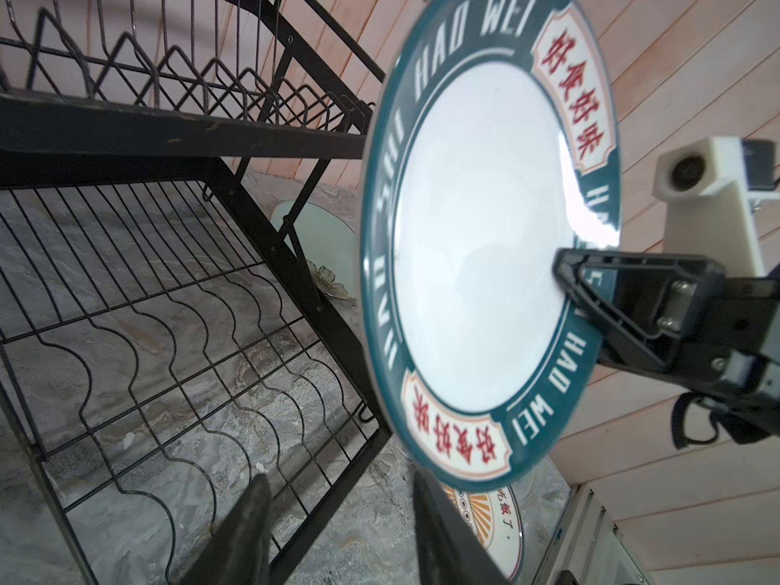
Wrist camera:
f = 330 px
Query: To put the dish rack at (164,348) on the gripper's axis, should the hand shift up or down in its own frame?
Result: down
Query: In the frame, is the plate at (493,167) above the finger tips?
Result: yes
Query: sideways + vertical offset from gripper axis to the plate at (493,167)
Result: 3 inches to the right and 3 inches up
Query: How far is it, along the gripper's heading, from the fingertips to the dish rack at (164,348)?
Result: 8 inches
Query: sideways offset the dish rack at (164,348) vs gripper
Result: 7 inches to the left
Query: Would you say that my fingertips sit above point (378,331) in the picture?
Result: no
